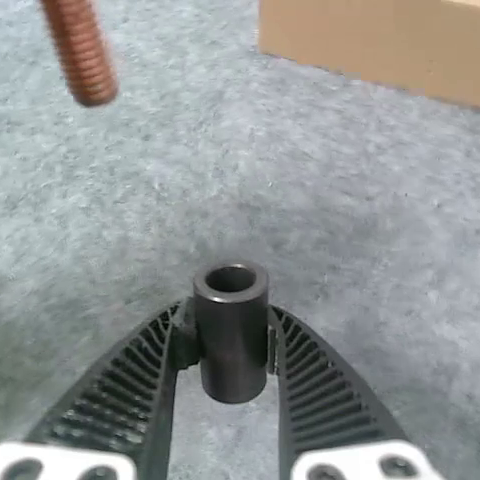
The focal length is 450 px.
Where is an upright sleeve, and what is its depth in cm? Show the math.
Position in the image: (231, 345)
Opposite edges: (216, 266), (227, 403)
Size in pixels = √((227 − 216)² + (403 − 266)²) = 137 px
True size ≈ 4.0 cm
Distance from the camera = focal length × true size / size in pixels = 450 × 4.0 / 137 = 13.1 cm
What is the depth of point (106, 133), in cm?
28.9
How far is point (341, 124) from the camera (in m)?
0.294
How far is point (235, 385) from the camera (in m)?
0.129
